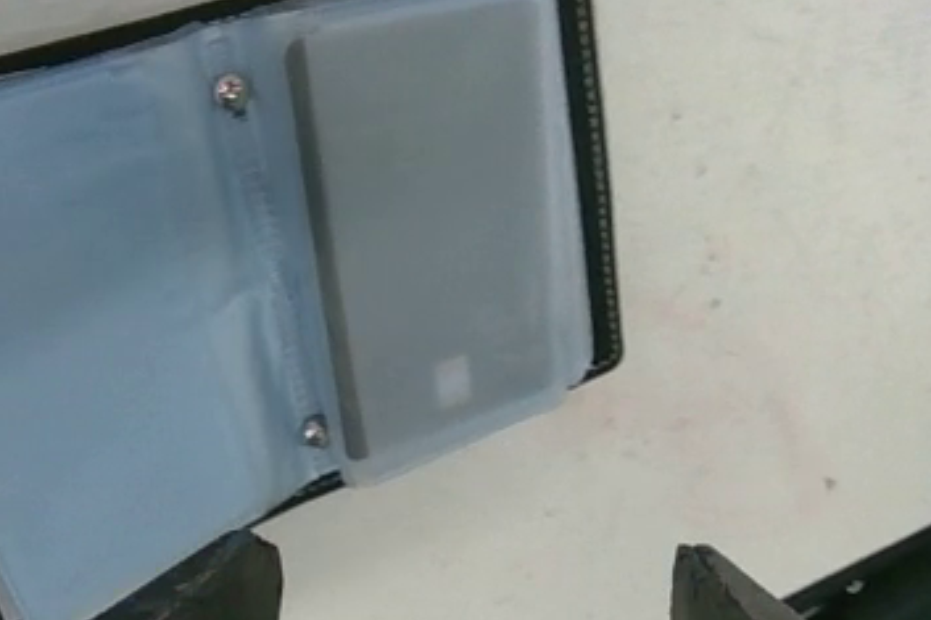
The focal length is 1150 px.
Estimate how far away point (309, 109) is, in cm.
20.7
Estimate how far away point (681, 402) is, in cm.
30.7
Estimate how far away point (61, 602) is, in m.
0.212
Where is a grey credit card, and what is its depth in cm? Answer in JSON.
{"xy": [418, 88], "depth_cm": 21.7}
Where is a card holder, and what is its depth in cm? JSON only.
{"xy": [191, 254], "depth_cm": 21.1}
